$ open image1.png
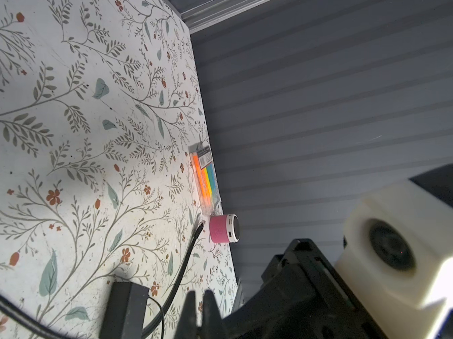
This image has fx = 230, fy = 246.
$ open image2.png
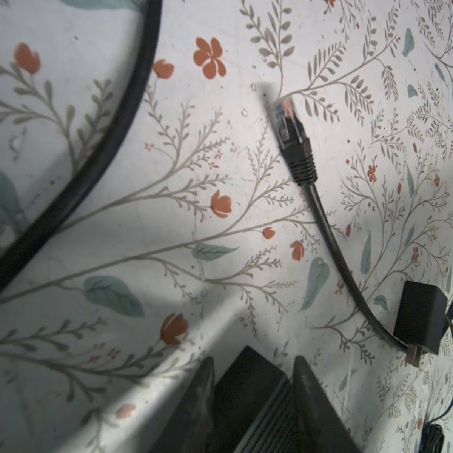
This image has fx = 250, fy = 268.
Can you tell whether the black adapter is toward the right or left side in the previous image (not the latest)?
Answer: left
